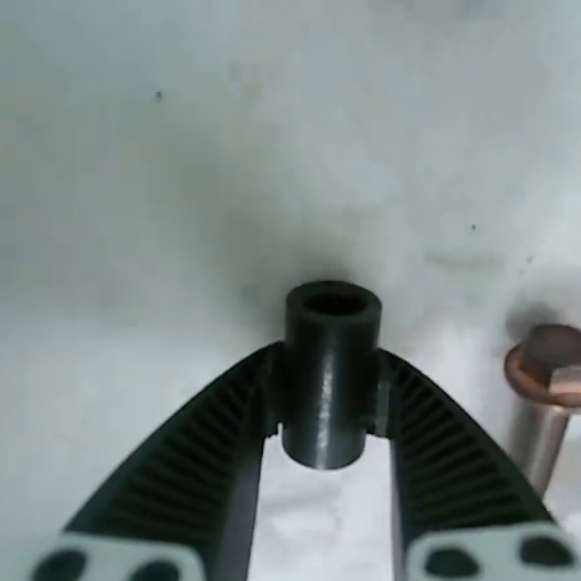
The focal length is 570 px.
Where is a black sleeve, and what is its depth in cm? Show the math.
Location: (331, 370)
Edges: (327, 281), (327, 469)
Size in the image = 469 - 281 = 188 px
Real size ~ 4.2 cm
Distance from the camera = focal length * real size / size in the image = 570 * 4.2 / 188 = 12.7 cm
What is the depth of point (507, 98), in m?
0.12
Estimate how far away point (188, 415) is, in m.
0.11
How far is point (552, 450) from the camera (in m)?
0.15
